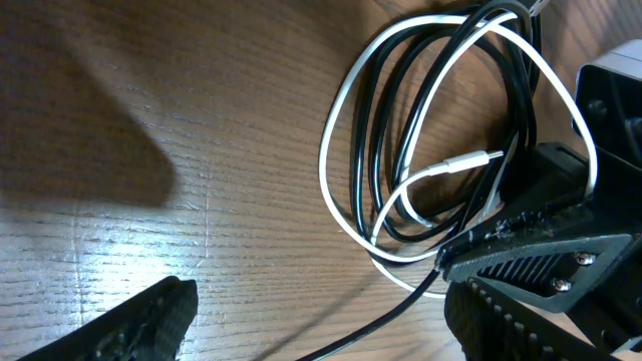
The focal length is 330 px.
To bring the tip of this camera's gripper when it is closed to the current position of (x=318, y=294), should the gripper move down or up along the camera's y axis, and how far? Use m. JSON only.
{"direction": "down", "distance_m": 0.026}

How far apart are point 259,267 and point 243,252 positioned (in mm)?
12

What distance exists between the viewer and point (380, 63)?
5.33 inches

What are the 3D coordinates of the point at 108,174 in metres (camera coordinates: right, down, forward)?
(-0.066, -0.002, 0.099)

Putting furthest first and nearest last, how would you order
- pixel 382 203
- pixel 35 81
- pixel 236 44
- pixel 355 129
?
pixel 382 203, pixel 355 129, pixel 236 44, pixel 35 81

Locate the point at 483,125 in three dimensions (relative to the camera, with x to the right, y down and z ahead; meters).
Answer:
(0.095, -0.033, 0.193)

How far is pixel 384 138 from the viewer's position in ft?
0.51

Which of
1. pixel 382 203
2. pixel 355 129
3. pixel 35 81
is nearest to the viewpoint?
pixel 35 81

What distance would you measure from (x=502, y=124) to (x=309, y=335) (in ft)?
0.57

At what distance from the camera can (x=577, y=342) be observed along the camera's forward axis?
2.36 inches

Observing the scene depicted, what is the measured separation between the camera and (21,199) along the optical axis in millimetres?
90

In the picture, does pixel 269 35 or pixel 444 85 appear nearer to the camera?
pixel 269 35

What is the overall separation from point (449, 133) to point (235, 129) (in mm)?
120

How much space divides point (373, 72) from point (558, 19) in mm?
144

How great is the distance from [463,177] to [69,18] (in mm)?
196

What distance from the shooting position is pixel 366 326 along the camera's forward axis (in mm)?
199

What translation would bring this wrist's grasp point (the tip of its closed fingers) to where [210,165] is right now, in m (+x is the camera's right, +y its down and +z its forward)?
(-0.039, -0.039, 0.019)

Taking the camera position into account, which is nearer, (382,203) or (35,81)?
(35,81)

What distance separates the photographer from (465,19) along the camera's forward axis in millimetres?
142

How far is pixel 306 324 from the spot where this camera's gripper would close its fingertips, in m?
0.09

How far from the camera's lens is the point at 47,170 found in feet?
0.30

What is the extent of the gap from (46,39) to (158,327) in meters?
0.08

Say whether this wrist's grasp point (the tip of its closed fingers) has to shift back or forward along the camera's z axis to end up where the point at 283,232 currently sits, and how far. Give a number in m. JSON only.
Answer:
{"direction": "forward", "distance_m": 0.048}

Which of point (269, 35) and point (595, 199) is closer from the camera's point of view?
point (269, 35)

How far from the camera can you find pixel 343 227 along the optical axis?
0.16 m

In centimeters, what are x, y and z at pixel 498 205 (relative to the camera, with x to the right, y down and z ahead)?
(11.0, 1.5, 20.3)

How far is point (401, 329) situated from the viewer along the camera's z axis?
0.767 feet
